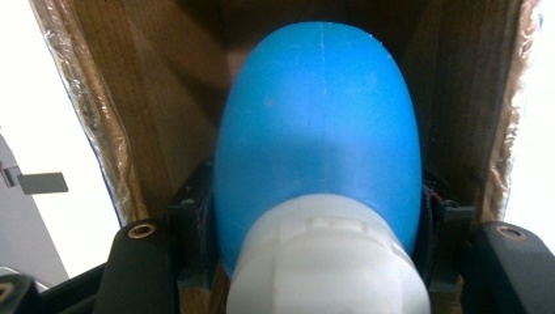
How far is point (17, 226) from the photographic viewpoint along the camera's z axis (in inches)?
12.20

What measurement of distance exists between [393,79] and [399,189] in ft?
0.095

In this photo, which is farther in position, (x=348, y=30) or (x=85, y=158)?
(x=85, y=158)

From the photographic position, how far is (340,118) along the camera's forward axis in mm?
68

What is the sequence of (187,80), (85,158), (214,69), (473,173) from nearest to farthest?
(473,173), (187,80), (214,69), (85,158)

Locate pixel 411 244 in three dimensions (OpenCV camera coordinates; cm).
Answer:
(3.5, 2.3, 7.3)

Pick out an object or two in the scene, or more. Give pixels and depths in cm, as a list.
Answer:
- bottle (318, 123): 6.7 cm

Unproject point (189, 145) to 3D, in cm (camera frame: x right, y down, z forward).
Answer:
(-3.1, -0.4, 10.1)

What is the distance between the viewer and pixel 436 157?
0.080 meters

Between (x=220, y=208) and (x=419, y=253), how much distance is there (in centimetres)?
5.5

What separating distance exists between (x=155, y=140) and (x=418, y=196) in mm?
71

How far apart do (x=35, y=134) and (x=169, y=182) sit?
0.261 meters

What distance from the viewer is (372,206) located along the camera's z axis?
0.068 metres

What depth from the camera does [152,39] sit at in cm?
8.0

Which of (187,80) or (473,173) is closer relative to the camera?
(473,173)

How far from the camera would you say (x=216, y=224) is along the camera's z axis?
0.263 feet

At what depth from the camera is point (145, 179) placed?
0.069 metres

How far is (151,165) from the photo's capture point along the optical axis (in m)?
0.072
